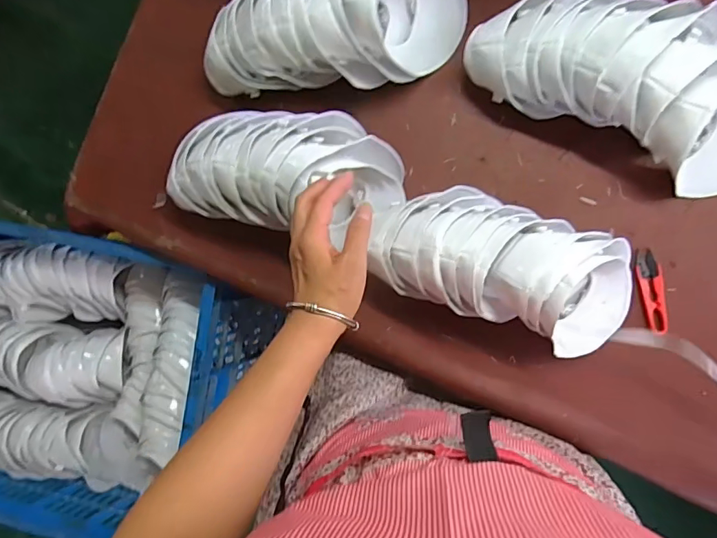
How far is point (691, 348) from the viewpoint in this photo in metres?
0.502

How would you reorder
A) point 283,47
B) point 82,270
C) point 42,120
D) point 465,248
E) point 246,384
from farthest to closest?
point 42,120 → point 82,270 → point 283,47 → point 465,248 → point 246,384

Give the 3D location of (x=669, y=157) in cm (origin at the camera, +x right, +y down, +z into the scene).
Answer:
(33.6, -12.0, 52.4)

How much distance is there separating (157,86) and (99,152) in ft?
0.416

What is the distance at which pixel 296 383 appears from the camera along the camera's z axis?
41.6 cm

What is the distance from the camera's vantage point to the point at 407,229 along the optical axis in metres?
0.538

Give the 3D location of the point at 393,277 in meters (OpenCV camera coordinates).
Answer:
(0.041, 0.011, 0.555)

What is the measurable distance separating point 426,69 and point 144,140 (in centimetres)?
39.5

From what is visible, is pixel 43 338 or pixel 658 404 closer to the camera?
pixel 658 404

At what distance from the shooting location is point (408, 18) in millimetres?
606

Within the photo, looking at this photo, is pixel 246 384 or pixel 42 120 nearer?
pixel 246 384

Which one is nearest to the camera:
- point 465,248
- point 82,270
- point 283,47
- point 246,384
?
point 246,384

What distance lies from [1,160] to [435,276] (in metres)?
1.630

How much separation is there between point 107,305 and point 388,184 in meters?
0.597

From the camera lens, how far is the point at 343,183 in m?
0.484

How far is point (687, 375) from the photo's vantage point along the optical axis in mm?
568

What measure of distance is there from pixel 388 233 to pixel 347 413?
8.51 inches

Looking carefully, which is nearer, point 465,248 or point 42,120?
point 465,248

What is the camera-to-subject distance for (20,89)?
153.9 cm

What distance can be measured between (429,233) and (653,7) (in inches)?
12.14

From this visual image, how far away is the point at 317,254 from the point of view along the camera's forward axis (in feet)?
1.423

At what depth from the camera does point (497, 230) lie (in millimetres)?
510

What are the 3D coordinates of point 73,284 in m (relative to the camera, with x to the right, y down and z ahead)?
(-0.504, 0.029, 0.853)
